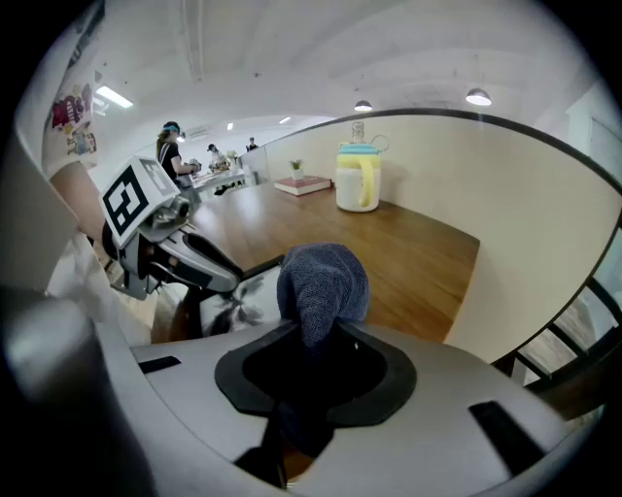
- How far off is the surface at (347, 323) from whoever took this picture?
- 9.1 cm.
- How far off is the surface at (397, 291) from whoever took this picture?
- 16.9 cm.
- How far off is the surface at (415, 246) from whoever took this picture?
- 24.0 cm.
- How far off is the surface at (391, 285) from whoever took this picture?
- 17.8 cm.
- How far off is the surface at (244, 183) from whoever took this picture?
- 152.8 cm.
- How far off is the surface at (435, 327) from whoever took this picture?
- 12.3 cm.
